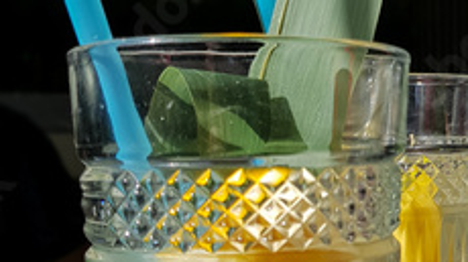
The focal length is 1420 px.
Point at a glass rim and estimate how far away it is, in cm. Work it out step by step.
Position in the image: (230, 37)
Opposite edges: (72, 49), (405, 53)
Apparent span = √((405 − 72)² + (53 − 49)²) = 333 px
Real span ≈ 7.8 cm
Distance from the camera = focal length × real span / apparent span = 1420 × 7.8 / 333 = 33.3 cm
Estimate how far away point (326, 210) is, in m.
0.335
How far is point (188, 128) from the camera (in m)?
0.328
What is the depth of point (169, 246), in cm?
33.2
